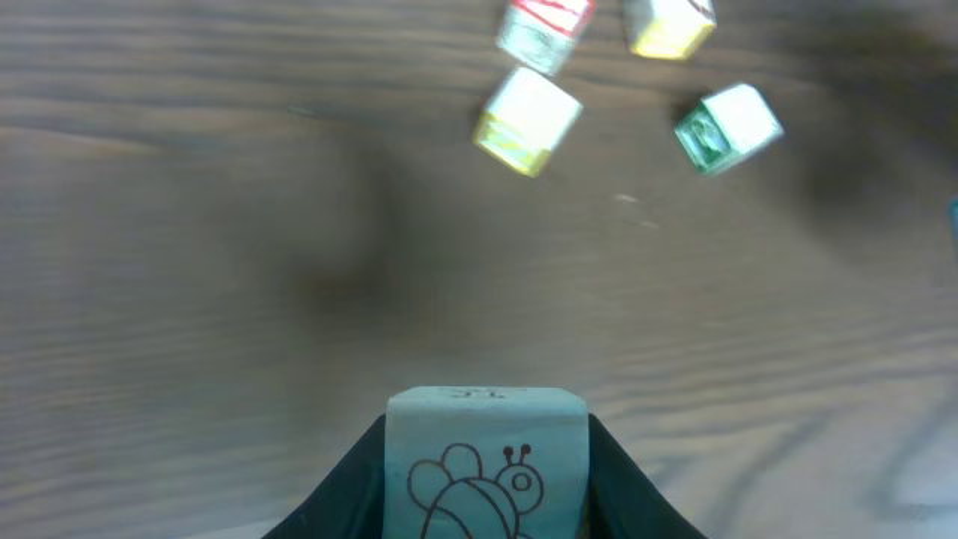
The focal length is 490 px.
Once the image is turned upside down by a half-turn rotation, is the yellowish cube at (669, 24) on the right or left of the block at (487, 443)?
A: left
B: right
A
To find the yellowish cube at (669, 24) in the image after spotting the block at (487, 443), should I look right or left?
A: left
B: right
B
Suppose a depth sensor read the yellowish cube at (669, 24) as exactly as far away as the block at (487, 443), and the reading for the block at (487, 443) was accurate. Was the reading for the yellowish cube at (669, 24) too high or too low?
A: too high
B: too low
B
